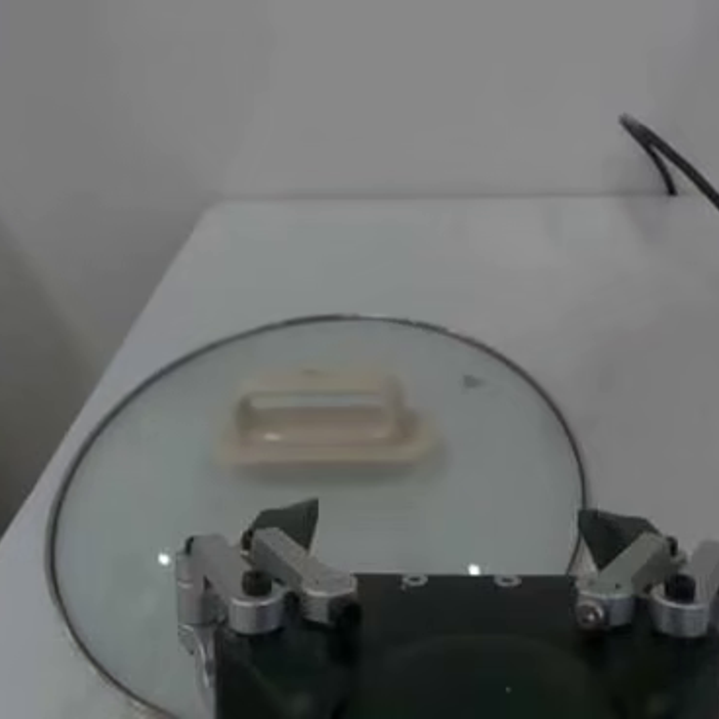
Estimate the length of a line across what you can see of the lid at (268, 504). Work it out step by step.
Real size: about 27.3 cm
Edge pixels: (53, 591), (545, 394)
Size in pixels = sqrt((545 - 53)^2 + (591 - 394)^2) = 530 px
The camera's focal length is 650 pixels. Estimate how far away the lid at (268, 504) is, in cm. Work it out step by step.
Distance from the camera = focal length * real size / size in pixels = 650 * 27.3 / 530 = 33.5 cm
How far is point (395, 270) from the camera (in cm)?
50.7
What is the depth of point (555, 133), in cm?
57.7
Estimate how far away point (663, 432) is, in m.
0.366
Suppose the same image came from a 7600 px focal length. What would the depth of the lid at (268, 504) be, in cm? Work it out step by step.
Distance from the camera = focal length * real size / size in pixels = 7600 * 27.3 / 530 = 391.5 cm
